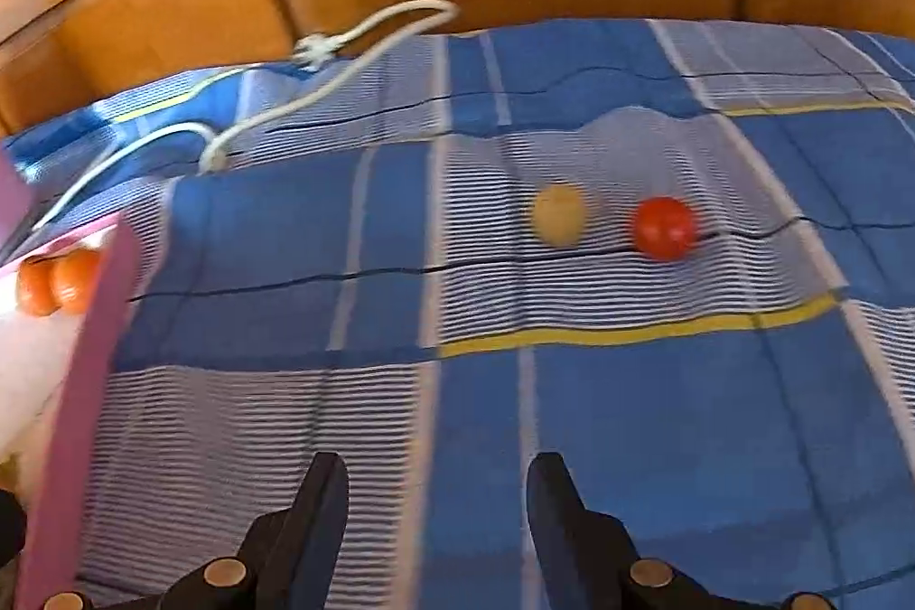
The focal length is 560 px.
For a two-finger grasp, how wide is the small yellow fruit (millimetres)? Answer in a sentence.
From the image, the width of the small yellow fruit is estimated at 26 mm.
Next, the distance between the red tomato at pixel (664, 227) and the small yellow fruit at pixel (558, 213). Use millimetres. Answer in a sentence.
distance from the red tomato to the small yellow fruit is roughly 46 mm
